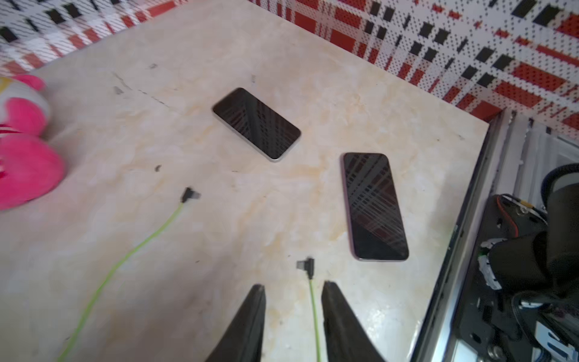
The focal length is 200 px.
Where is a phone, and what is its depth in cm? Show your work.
Location: (264, 128)
Edge pixels: (243, 138), (268, 106)
Span in pixels = √((268 − 243)² + (138 − 106)²) = 41 px
Actual span ≈ 7.0 cm
Distance = focal length × actual span / span in pixels = 200 × 7.0 / 41 = 34.1 cm
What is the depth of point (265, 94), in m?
0.376
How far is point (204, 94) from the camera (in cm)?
36.9
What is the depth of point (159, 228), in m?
0.257
